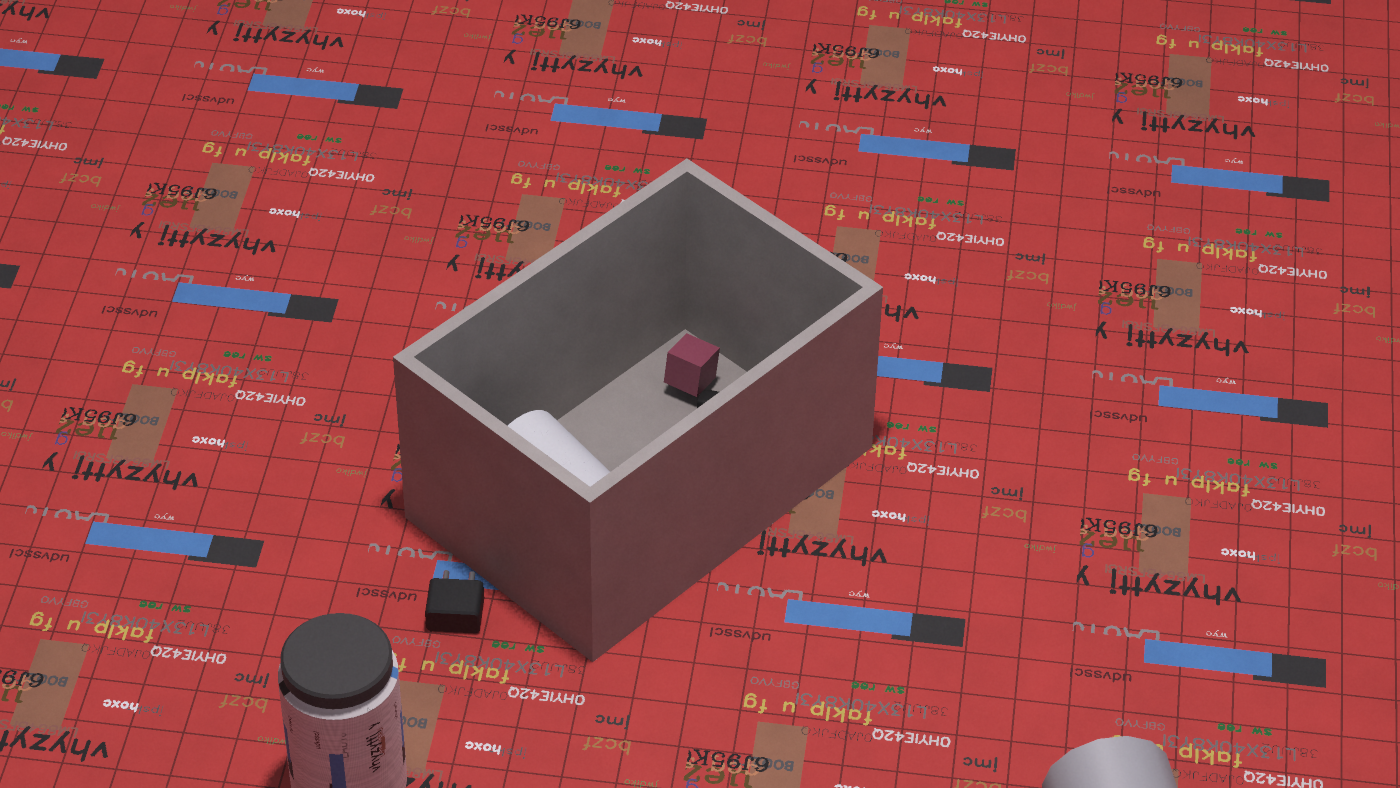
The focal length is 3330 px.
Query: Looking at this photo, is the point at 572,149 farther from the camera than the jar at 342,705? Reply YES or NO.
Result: YES
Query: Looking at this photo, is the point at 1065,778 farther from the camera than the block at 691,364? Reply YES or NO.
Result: NO
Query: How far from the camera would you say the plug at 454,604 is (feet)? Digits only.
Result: 7.9
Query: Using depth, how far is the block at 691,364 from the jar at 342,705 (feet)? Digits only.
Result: 1.6
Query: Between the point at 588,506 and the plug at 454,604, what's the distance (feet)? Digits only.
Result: 0.6
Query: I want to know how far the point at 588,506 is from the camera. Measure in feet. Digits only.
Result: 7.5
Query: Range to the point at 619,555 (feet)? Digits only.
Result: 7.7
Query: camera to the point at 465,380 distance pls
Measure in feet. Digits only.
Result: 8.0
